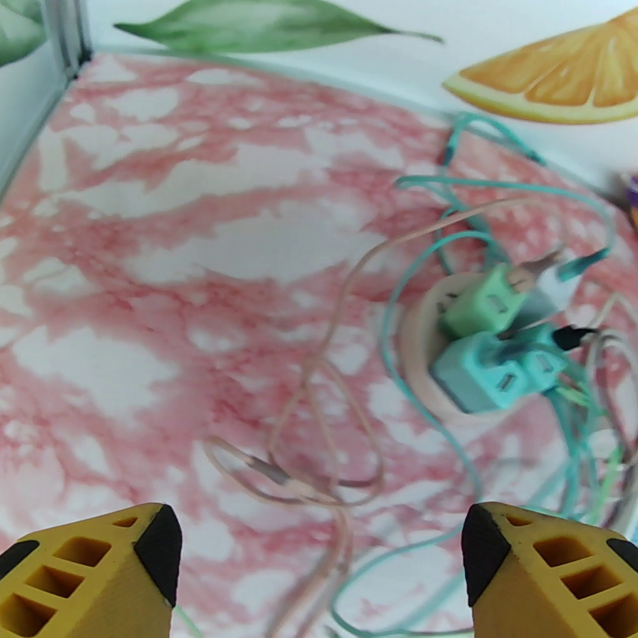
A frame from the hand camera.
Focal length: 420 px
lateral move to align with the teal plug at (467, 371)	8.5 centimeters to the right
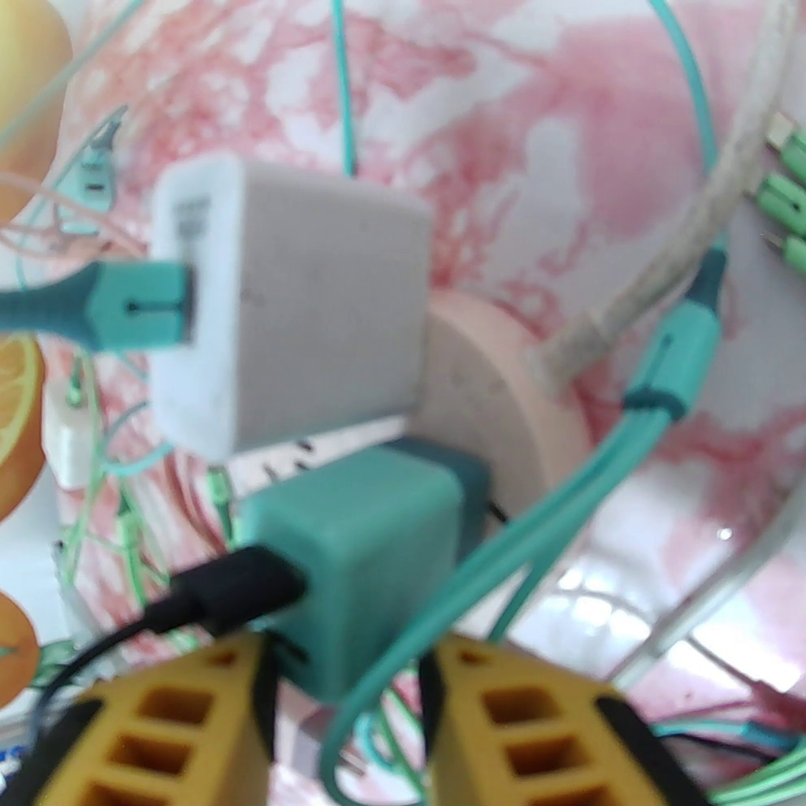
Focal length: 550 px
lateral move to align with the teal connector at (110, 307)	3.7 centimeters to the left
